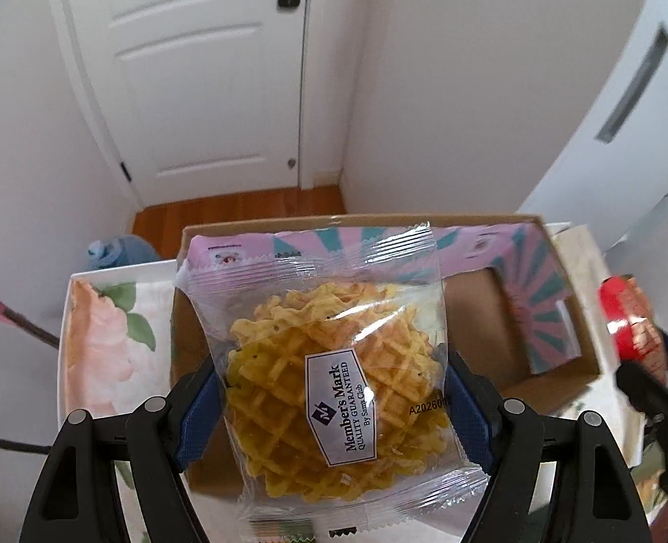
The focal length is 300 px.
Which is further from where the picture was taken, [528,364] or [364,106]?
[364,106]

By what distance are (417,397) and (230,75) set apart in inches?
40.23

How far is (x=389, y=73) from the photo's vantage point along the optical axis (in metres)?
0.650

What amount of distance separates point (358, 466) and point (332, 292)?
65mm

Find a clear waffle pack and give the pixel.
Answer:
(330,358)

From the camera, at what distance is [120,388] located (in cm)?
22.0

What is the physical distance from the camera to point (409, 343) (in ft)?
0.334

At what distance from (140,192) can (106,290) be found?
110.9cm

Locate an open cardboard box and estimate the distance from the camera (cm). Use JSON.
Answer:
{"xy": [554, 387], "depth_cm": 18.6}

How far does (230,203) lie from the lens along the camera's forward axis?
4.113ft

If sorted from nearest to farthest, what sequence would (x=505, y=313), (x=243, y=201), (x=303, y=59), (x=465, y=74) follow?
1. (x=505, y=313)
2. (x=465, y=74)
3. (x=303, y=59)
4. (x=243, y=201)

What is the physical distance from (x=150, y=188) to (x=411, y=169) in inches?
42.77

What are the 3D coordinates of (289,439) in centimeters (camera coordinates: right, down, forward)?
(-1.5, 5.5, 8.7)

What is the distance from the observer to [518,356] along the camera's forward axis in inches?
10.38

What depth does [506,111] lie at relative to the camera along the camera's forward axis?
12.52 inches

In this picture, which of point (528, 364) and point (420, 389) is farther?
point (528, 364)

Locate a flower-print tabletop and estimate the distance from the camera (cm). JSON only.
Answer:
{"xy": [102, 338], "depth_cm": 23.8}

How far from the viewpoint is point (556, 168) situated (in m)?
0.273

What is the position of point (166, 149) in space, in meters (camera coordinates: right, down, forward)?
(-0.648, -0.468, 0.958)

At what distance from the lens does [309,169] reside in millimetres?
1247
